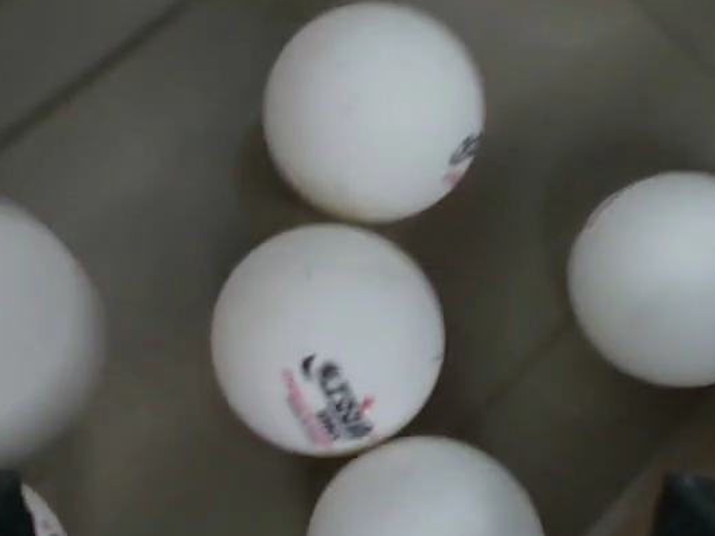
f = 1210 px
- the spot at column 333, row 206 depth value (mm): 217
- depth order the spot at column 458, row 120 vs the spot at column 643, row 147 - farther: spot at column 643, row 147
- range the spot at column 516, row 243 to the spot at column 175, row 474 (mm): 83
